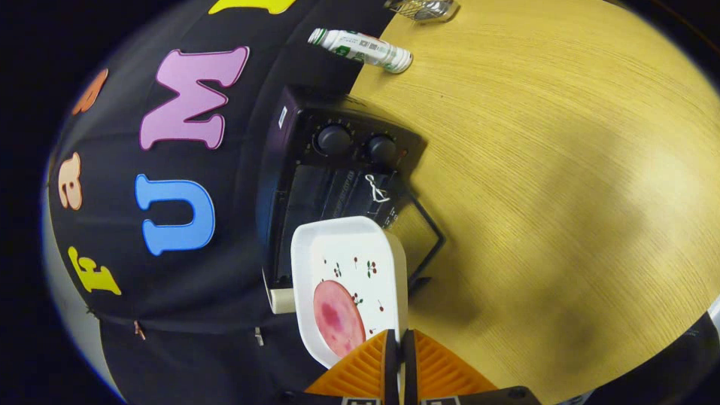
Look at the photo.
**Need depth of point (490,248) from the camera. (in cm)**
About 23.8 cm.

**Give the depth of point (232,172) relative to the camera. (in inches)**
About 27.8 in.

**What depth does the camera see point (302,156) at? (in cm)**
About 26.8 cm.

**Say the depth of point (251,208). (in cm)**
About 79.1 cm.

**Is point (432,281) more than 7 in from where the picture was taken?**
Yes.

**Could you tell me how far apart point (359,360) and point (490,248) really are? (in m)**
About 0.205 m.

